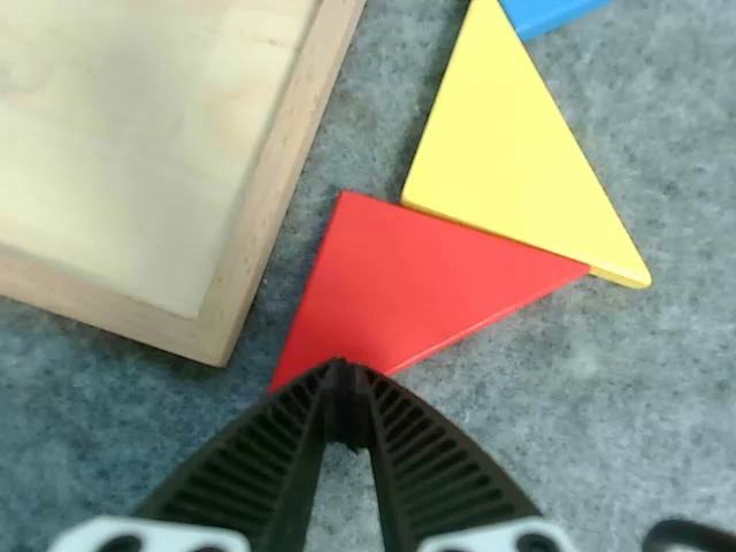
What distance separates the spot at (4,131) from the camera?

14.1 cm

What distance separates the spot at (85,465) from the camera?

13.0 cm

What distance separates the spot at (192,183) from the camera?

14.0 cm

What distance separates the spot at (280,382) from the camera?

12.8 cm

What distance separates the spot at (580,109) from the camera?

14.8 cm

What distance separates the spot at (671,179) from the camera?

14.5 cm

